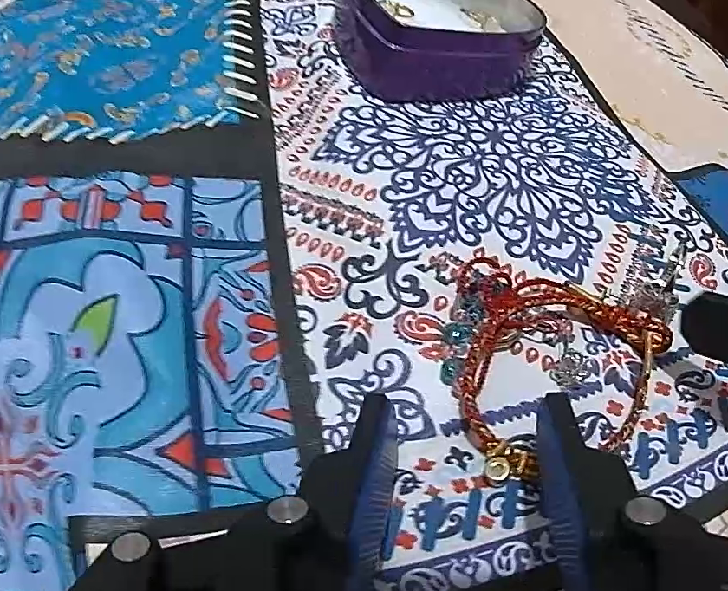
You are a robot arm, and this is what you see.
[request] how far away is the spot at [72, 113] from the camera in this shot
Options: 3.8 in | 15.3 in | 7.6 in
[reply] 7.6 in
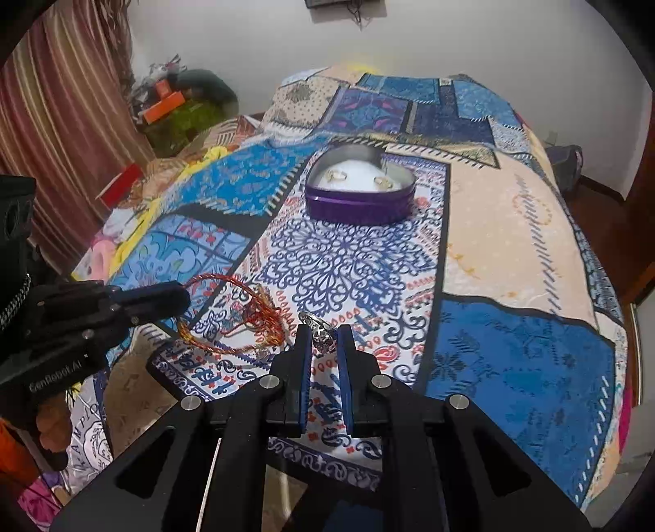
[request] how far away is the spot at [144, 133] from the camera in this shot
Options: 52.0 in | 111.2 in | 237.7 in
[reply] 52.0 in
